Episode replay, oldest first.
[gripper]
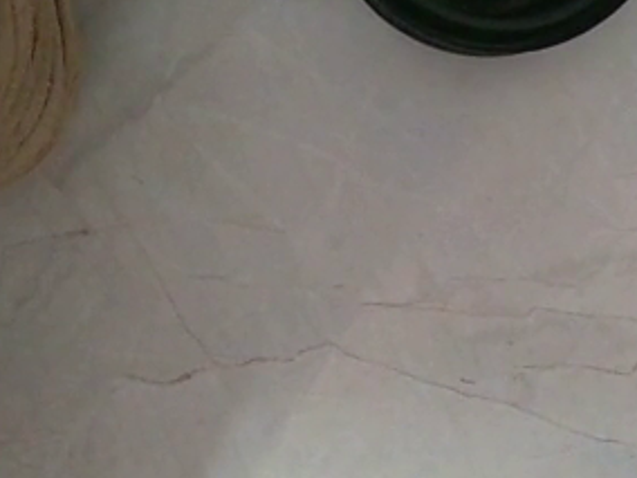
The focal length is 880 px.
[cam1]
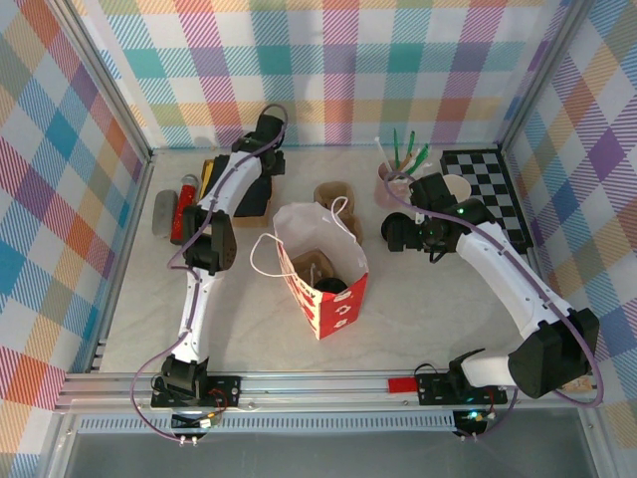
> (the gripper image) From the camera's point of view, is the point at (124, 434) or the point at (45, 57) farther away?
The point at (124, 434).
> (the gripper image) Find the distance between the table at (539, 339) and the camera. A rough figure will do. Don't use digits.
Twenty-five centimetres.
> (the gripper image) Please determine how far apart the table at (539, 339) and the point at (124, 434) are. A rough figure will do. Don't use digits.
Thirteen centimetres.
